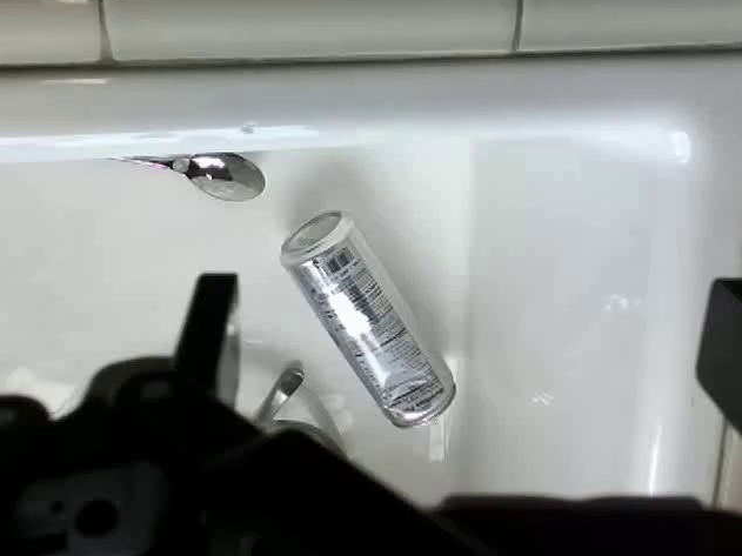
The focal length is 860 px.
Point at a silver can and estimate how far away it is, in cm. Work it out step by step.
Position in the image: (369, 322)
Edges: (305, 223), (435, 420)
Apparent span = √((435 - 305)² + (420 - 223)²) = 236 px
Real span ≈ 15.7 cm
Distance = focal length · real span / apparent span = 860 · 15.7 / 236 = 57.2 cm
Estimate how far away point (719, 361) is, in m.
0.15
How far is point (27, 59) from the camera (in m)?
0.28
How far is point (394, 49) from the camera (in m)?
0.30
